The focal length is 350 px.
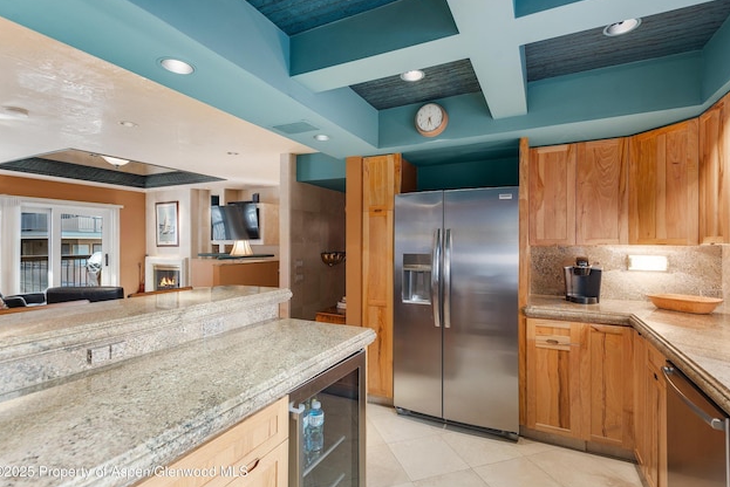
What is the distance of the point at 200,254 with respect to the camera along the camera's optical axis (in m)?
5.68

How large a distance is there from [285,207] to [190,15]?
2649 millimetres

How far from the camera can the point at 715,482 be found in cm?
124

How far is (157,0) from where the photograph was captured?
1228 millimetres

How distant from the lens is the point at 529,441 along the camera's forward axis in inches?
100

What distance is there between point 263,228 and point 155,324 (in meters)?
4.61

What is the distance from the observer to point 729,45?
1730 mm

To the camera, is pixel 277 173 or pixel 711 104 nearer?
pixel 711 104

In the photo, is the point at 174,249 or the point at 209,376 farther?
the point at 174,249

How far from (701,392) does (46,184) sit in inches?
315

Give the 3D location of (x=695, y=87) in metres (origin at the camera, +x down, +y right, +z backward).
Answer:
(-0.90, 1.90, -2.03)

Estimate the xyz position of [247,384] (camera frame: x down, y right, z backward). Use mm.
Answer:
(436, -362, -1095)

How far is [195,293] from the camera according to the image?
2.00m

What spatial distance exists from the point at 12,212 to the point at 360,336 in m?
6.59

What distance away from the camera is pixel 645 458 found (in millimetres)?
2005

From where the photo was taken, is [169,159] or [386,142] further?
[169,159]

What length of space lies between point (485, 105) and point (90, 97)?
285cm

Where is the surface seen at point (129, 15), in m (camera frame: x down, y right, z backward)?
(-0.78, -0.81, -1.22)

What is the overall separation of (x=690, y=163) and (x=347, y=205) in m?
2.41

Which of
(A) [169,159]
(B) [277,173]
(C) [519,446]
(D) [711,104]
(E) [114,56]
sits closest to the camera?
(E) [114,56]

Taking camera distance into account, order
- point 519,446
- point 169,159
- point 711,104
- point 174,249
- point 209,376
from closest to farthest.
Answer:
point 209,376 → point 711,104 → point 519,446 → point 169,159 → point 174,249

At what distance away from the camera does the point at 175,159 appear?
4396mm

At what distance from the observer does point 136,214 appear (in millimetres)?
7028
